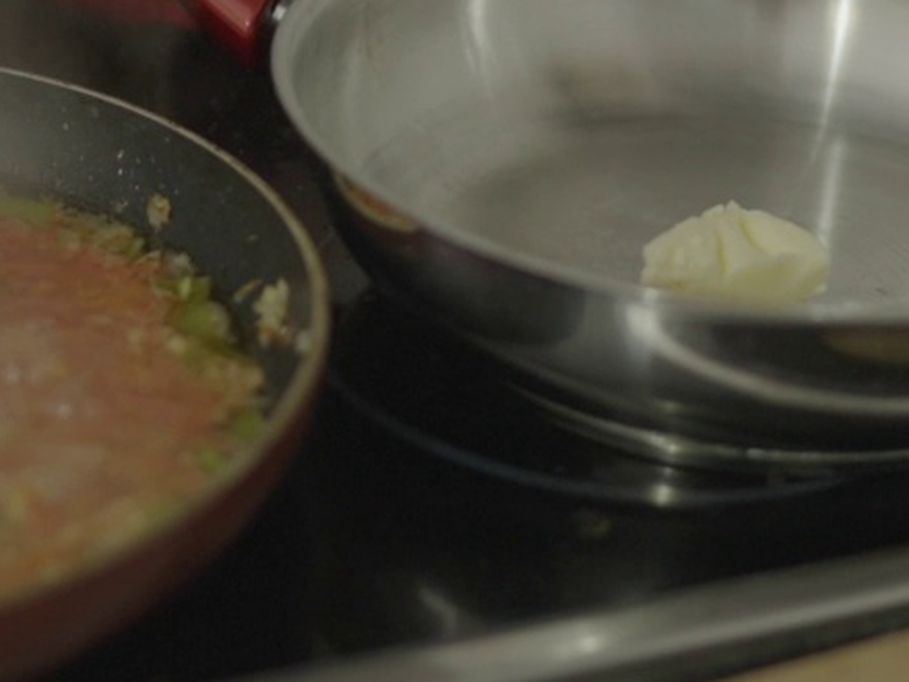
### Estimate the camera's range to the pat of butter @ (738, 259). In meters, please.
roughly 0.806 m

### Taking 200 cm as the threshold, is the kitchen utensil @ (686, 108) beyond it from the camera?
no

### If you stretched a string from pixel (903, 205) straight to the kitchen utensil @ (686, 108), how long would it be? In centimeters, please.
roughly 7.3 cm

